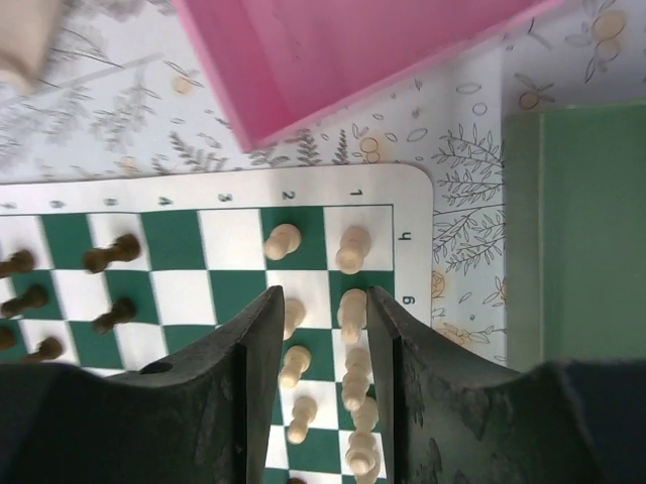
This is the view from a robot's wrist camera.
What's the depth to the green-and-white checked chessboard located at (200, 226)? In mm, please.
~232 mm

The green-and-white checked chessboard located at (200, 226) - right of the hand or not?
No

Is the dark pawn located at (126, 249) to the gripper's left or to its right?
Left

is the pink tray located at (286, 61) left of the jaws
Yes

